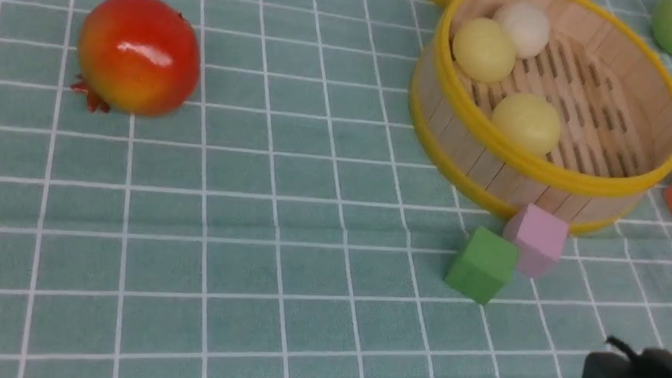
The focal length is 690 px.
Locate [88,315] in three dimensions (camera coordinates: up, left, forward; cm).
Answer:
(-7.2, 14.0, 39.4)

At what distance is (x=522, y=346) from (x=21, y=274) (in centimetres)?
31.7

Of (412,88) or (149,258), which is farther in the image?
(412,88)

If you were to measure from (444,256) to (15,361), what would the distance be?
0.280m

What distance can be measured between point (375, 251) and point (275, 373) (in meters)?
0.117

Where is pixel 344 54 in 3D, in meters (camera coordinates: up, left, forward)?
(0.113, -0.008, 0.591)

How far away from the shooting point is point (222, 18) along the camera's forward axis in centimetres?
57.3

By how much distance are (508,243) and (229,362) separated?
0.203 m

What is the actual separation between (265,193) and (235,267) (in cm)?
6.4

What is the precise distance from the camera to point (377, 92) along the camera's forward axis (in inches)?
22.63

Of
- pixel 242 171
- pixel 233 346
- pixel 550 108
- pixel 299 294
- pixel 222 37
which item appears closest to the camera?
pixel 233 346

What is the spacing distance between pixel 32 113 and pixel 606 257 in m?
0.429

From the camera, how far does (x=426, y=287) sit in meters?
0.472

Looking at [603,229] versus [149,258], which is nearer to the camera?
[149,258]

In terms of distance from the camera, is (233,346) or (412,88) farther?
(412,88)

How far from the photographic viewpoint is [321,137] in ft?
1.731

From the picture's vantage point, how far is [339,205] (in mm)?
493

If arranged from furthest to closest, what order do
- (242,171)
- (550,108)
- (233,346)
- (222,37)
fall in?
(222,37), (550,108), (242,171), (233,346)

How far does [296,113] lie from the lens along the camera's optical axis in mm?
535

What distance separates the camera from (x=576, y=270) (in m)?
0.519

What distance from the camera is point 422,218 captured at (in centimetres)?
50.8

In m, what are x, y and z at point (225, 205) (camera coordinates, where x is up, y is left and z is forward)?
(-0.011, 0.074, 0.466)

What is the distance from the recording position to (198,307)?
415mm
